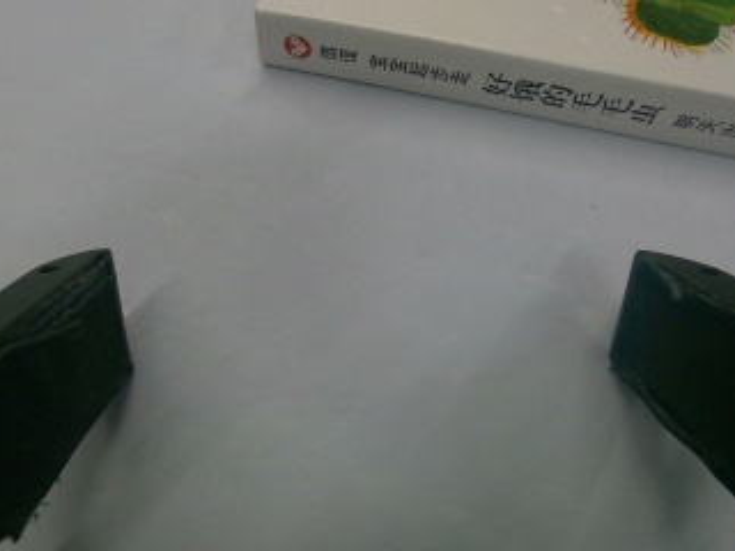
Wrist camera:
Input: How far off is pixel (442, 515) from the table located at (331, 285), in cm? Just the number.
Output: 4.7
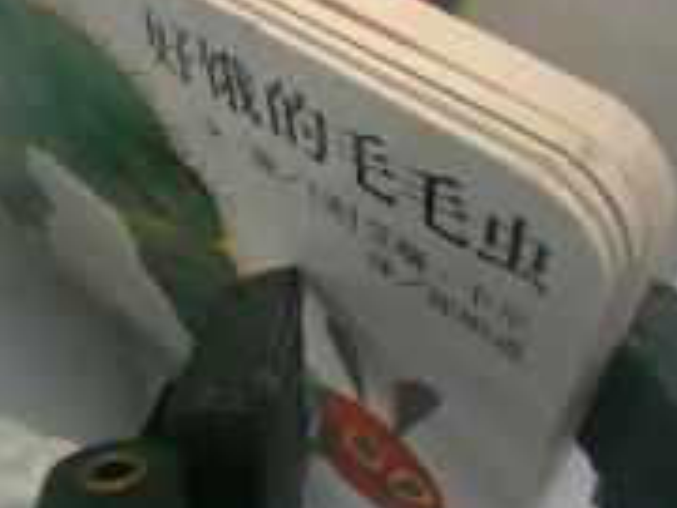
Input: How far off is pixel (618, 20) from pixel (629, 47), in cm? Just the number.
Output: 0.4
